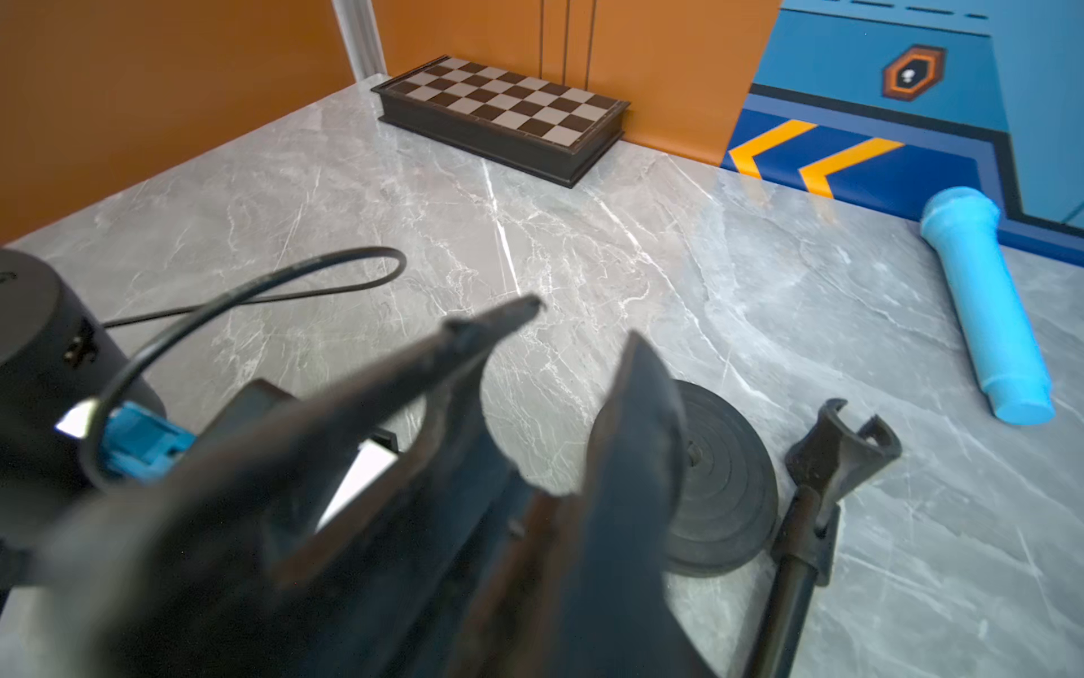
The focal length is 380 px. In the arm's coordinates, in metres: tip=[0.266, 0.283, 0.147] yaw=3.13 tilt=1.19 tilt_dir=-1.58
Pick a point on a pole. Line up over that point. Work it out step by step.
Pole: at (791, 574)
Spot straight below the gripper: (537, 623)
Error right in the image ≈ 0.126 m
Error up in the image ≈ 0.016 m
Image right, in the arm's axes = (cos(yaw), sin(yaw)) = (cos(3.13), sin(3.13)) = (-1.000, 0.012)
Image up, in the arm's axes = (-sin(yaw), cos(yaw)) = (-0.012, -1.000)
Move = error right · image right + error up · image up = 0.126 · (-1.000, 0.012) + 0.016 · (-0.012, -1.000) = (-0.126, -0.014) m
Goal = tip + move = (0.266, 0.283) + (-0.126, -0.014) = (0.140, 0.269) m
Length of the move = √((-0.126)² + (-0.014)²) = 0.127 m
Lined up before moving (within 0.02 m)? 0.127 ≥ 0.02, so no
